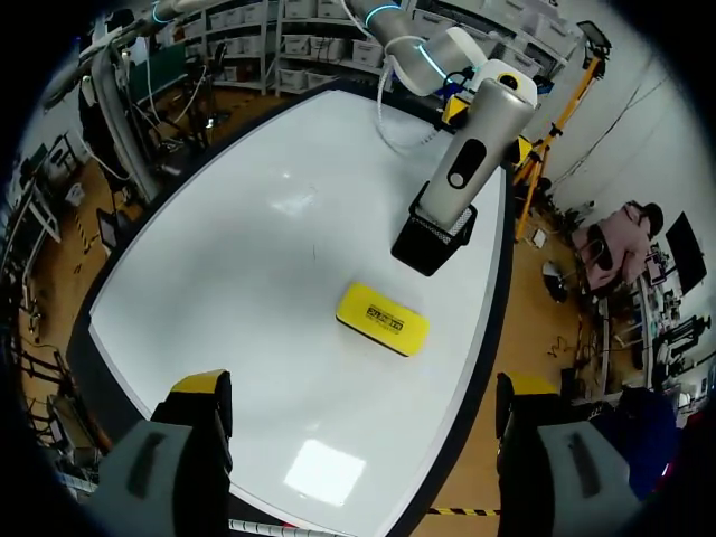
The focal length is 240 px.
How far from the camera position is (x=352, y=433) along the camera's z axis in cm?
23.1

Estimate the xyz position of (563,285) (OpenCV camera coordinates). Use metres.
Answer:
(1.674, 0.099, 1.455)

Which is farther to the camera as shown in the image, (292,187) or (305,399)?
(292,187)

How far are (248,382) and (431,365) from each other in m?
0.229

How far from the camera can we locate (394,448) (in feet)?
0.751

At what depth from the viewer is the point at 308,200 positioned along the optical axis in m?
0.360

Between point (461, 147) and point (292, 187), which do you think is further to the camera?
point (292, 187)

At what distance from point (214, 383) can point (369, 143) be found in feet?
1.679

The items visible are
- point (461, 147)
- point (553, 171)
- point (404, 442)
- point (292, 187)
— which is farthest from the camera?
point (553, 171)

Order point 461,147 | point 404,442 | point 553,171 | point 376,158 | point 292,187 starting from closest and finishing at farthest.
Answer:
1. point 461,147
2. point 404,442
3. point 292,187
4. point 376,158
5. point 553,171

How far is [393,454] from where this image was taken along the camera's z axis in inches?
8.84

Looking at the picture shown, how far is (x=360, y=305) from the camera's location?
0.279m

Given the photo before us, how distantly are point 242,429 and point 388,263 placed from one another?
11.68 inches

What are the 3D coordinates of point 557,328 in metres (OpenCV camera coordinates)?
(1.467, 0.412, 1.305)

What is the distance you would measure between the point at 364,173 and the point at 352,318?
10.82 inches

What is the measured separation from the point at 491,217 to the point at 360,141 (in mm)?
323

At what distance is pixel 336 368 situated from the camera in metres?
0.262

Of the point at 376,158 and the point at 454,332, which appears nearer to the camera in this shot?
the point at 454,332

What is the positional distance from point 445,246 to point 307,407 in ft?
0.817

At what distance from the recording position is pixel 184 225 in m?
0.302

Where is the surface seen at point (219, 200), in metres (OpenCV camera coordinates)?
(-0.244, -0.124, 0.333)

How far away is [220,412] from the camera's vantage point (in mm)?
61

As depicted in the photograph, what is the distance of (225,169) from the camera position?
0.365m
